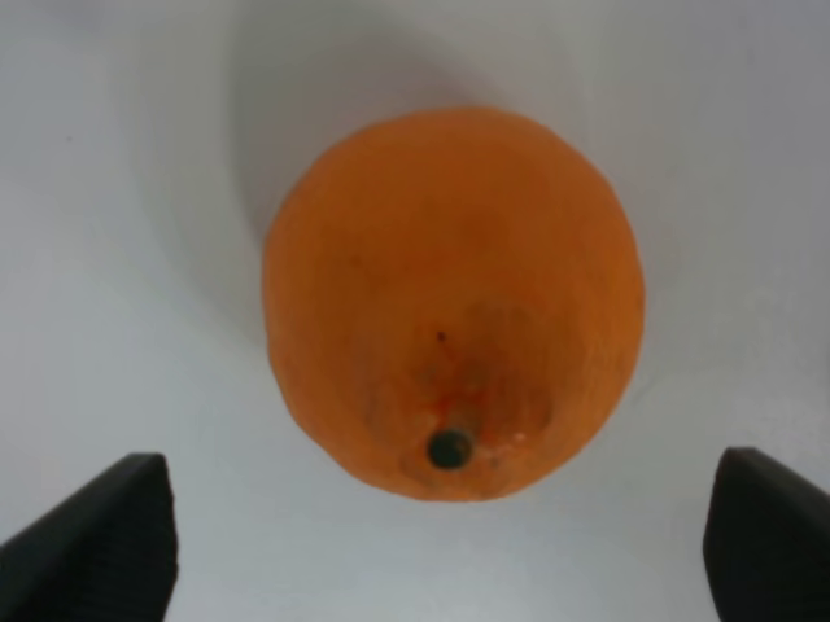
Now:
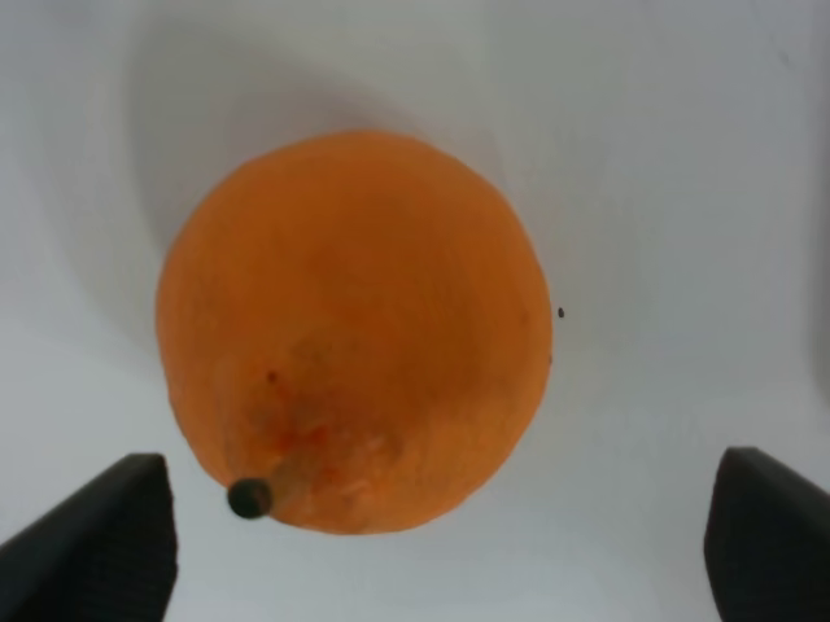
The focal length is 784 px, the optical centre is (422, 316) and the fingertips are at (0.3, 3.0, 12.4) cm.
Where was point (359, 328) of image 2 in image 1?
[522, 295]
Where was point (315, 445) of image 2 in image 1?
[476, 406]
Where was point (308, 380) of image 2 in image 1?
[474, 341]
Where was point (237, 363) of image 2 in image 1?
[395, 320]
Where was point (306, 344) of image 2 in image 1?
[477, 305]
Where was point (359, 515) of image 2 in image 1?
[496, 479]
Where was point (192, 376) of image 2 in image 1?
[326, 332]
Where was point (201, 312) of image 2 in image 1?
[344, 269]
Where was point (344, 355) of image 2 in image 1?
[507, 319]
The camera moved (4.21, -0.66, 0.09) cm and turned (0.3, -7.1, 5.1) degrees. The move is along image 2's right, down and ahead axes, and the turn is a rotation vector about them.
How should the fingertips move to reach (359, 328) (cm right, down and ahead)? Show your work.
Same point in image 1: (522, 295)
Lens distortion: small
Without the rotation = (522, 295) rotated by (-0.3, 7.1, -5.1) degrees = (621, 285)
Parallax in x = 621 - 359 = 262 px
Pixels from centre = 621 - 422 = 199 px
Depth = (focal length * move right - pixels from centre * move ahead) / parallax = (784 * 4.21 - 199 * 0.09) / 262 = (3300.64 - 17.91) / 262 = 3282.73 / 262 = 12.5 cm
Right of the camera = (x - centre x) * depth / focal length = (359 - 422) * 12.5 / 784 = -1.0 cm
Down from the camera = (y - centre y) * depth / focal length = (328 - 316) * 12.5 / 784 = 0.2 cm
From the fingertips = (right, down, depth) - fingertips = (-1.0, 0.2, 12.5) - (0.3, 3.0, 12.4) = (-1.3, -2.8, 0.1) cm
Would closing now pinch that exact spot? no
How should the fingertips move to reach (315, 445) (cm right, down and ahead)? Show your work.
Same point in image 1: (476, 406)
Lens distortion: small
Without the rotation = (476, 406) rotated by (-0.3, 7.1, -5.1) degrees = (583, 402)
Parallax in x = 583 - 315 = 268 px
Pixels from centre = 583 - 422 = 161 px
Depth = (focal length * move right - pixels from centre * move ahead) / parallax = (784 * 4.21 - 161 * 0.09) / 268 = (3300.64 - 14.49) / 268 = 3286.15 / 268 = 12.3 cm
Right of the camera = (x - centre x) * depth / focal length = (315 - 422) * 12.3 / 784 = -1.7 cm
Down from the camera = (y - centre y) * depth / focal length = (445 - 316) * 12.3 / 784 = 2.0 cm
From the fingertips = (right, down, depth) - fingertips = (-1.7, 2.0, 12.3) - (0.3, 3.0, 12.4) = (-2.0, -1.0, -0.1) cm
Would closing now pinch that exact spot? maybe
